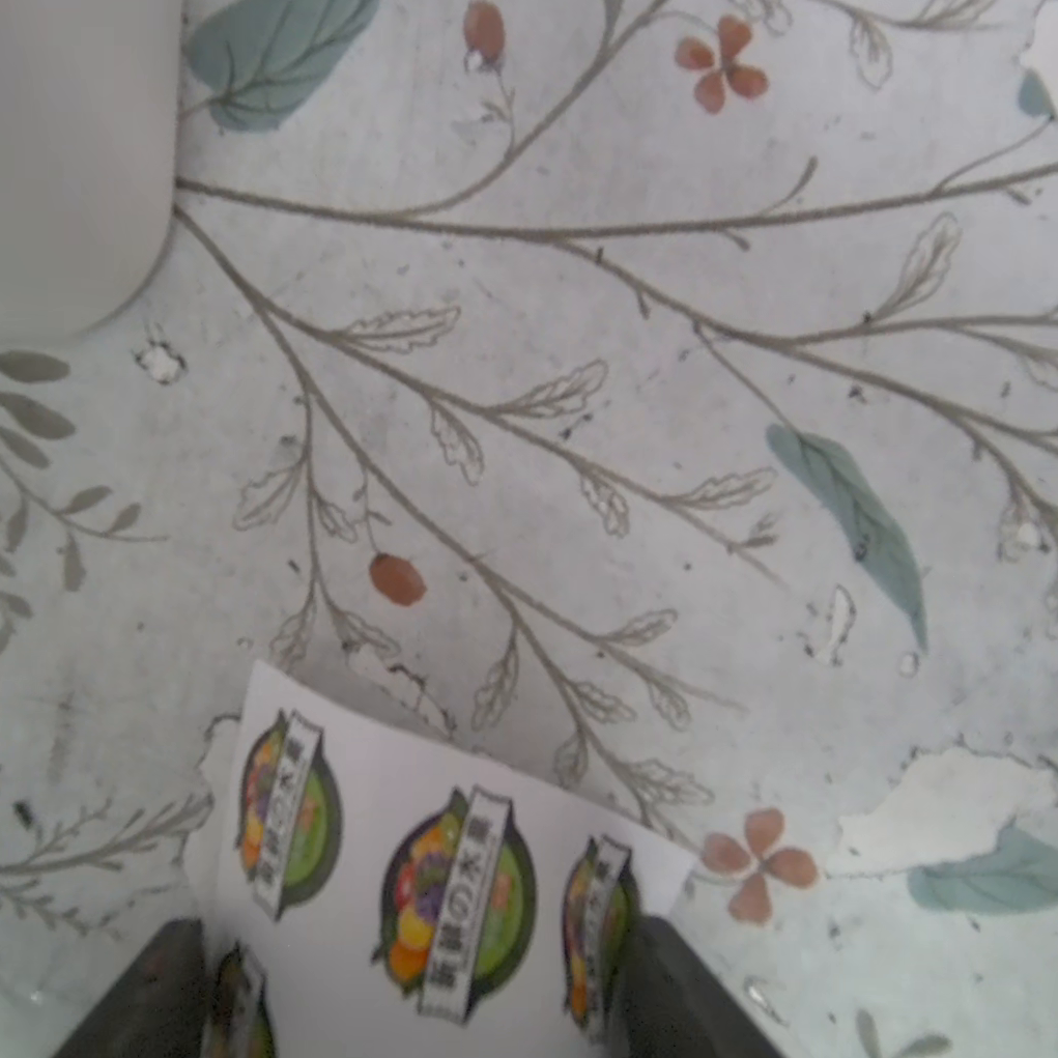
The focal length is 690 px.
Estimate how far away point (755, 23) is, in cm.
9.4
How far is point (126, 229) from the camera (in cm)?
8.9
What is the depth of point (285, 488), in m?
0.095
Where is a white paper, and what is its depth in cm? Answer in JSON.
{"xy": [420, 881], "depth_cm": 7.9}
